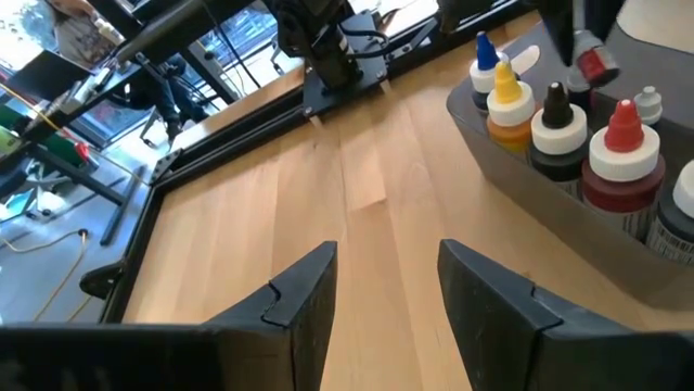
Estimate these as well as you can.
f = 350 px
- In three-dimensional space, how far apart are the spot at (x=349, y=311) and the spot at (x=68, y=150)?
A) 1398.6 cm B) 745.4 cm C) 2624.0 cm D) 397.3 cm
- D
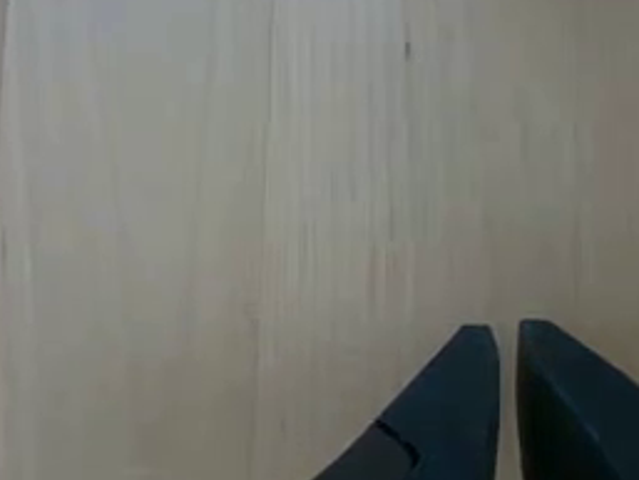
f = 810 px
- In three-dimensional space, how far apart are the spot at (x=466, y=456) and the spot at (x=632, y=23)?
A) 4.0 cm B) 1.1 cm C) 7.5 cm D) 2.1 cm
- C
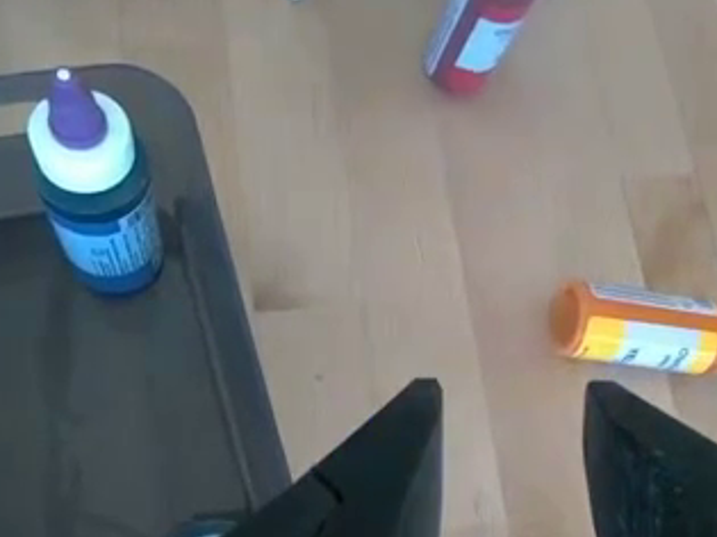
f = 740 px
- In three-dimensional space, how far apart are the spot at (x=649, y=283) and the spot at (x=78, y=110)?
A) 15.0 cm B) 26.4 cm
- B
